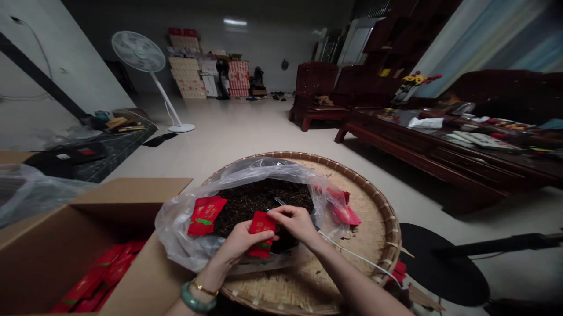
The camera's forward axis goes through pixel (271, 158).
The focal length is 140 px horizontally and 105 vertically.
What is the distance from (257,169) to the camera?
0.435 meters

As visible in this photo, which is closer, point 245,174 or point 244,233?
point 244,233

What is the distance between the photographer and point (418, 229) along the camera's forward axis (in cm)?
86.7

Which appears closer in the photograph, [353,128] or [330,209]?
[330,209]

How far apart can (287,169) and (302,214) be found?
213mm

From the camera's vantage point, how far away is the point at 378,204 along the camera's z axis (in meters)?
0.493

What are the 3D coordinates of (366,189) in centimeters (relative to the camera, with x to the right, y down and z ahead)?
(38.4, 16.9, 55.5)

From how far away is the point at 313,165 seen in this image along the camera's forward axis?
733 mm

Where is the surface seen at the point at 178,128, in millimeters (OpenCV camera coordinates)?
(-1354, -558, 1986)

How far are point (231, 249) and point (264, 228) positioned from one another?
8.0cm

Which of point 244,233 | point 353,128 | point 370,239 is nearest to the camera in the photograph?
point 244,233

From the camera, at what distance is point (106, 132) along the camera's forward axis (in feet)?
5.200

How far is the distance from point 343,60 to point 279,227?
16.627 feet

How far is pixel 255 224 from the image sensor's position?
308mm

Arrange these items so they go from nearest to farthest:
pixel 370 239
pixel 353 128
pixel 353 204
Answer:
pixel 370 239
pixel 353 204
pixel 353 128

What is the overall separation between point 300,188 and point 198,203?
1.074ft

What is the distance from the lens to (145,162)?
1.245 meters

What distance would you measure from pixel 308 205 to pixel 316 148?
1417mm

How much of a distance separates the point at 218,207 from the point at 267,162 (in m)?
0.263

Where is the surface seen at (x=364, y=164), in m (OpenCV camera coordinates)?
(0.976, 0.094, 1.438)

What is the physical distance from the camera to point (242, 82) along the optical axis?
4084 mm

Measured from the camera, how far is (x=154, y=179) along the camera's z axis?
2.115 ft
